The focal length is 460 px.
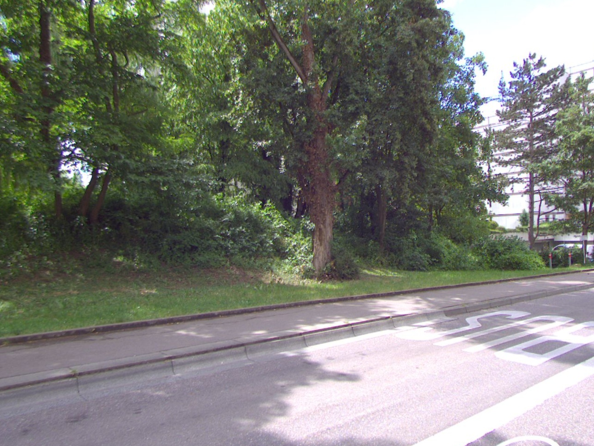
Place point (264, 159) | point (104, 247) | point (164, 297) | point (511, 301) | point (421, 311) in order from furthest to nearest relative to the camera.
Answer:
point (264, 159), point (104, 247), point (511, 301), point (164, 297), point (421, 311)

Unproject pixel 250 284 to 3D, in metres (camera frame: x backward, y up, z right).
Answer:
(-11.61, -1.50, -1.17)

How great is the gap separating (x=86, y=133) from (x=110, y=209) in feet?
12.9

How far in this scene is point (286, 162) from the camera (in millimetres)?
13422

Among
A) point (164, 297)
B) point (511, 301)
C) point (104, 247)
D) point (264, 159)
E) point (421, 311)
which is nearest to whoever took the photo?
point (421, 311)

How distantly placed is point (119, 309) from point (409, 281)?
24.6ft

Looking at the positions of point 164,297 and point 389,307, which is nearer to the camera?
point 389,307

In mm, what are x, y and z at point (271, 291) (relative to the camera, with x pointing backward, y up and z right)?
(-10272, -1470, -576)

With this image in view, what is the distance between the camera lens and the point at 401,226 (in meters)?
21.7

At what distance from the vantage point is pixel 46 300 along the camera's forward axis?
29.6 ft

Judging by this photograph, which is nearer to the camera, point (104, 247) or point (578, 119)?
point (104, 247)

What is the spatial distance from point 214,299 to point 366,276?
6.37 meters

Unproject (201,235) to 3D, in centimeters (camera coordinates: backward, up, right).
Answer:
(-1455, -37, -302)

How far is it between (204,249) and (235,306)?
6.16 m

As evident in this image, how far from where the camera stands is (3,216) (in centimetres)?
1271

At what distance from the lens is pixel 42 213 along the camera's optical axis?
13.2 m

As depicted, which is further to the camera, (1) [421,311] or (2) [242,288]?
(2) [242,288]

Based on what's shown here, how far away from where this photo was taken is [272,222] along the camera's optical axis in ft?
53.4

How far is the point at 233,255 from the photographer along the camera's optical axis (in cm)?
1389

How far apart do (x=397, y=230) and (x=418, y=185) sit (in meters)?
5.41

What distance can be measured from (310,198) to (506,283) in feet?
20.2

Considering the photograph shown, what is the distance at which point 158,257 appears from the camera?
514 inches

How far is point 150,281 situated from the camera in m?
11.4
